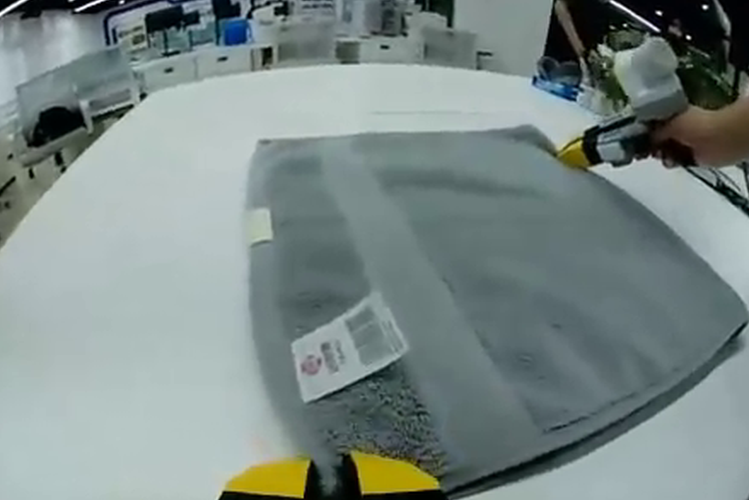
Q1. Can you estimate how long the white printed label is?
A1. That's around 5.1 cm.

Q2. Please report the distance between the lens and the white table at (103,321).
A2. About 18.1 cm.

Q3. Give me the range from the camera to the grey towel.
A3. It's 19.7 cm away.

